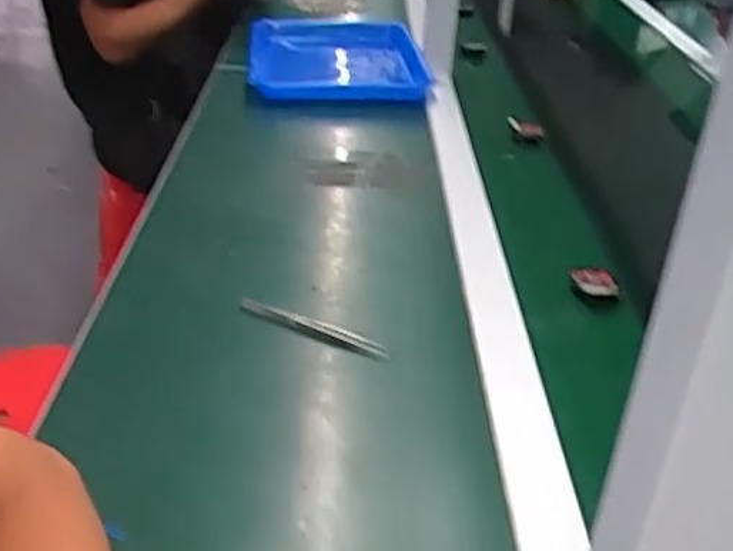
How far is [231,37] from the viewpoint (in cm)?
135.1

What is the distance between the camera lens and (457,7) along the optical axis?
143.3cm

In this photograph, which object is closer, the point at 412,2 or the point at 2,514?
the point at 2,514

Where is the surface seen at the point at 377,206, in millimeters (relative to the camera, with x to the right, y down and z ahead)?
(10, -68, 825)

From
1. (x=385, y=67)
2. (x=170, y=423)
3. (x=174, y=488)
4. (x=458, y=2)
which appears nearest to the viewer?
(x=174, y=488)

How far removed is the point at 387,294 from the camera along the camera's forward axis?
0.761 m

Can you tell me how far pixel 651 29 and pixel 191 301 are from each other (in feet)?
4.487

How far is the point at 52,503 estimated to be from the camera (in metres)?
0.382

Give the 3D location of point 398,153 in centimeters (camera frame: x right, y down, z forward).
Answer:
(3.6, -13.6, 93.5)

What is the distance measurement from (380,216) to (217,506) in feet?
1.319

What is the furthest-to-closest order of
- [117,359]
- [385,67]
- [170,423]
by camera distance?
[385,67], [117,359], [170,423]

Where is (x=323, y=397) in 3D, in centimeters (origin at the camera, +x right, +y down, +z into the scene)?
(-3.0, 8.4, 57.1)

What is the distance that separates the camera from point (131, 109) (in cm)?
143.0

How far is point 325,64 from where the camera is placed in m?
1.159

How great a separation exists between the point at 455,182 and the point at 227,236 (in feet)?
0.755

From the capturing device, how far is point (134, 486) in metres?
0.477

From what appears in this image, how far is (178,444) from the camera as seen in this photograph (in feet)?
1.684

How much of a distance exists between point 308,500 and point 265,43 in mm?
966

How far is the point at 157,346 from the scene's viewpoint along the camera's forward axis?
0.618 metres

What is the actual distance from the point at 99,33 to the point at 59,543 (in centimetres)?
114.3

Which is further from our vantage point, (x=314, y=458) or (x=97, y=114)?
(x=97, y=114)

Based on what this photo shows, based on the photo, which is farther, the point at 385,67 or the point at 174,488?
the point at 385,67

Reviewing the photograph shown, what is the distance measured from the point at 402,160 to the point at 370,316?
23.7cm
